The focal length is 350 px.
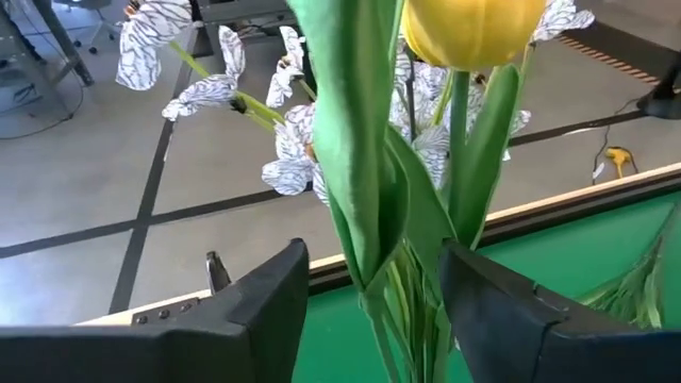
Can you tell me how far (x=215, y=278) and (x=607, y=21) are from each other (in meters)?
3.950

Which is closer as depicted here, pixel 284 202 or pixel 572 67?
pixel 284 202

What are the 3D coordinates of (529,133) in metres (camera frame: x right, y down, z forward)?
(1.044, -0.344, 1.925)

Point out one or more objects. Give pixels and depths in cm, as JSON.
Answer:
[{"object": "bloom", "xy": [468, 33], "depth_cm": 9.1}]

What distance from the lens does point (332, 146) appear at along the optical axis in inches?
3.35

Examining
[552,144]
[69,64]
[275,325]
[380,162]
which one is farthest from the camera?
[69,64]

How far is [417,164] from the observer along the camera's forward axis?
113 millimetres

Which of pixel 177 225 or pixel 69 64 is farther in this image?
pixel 69 64

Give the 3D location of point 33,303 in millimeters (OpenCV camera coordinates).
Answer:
(-1226, 431, 1349)

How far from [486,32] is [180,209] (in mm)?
1802

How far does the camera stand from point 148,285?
1.369 metres

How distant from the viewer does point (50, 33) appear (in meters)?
2.638

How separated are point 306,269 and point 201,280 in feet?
4.693

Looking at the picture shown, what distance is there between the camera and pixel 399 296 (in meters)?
0.135

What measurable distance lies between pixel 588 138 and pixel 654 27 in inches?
75.14

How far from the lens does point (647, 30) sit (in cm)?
280.6

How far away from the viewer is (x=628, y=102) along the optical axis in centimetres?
208.7

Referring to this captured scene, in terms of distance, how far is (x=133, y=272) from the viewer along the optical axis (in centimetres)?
142.3
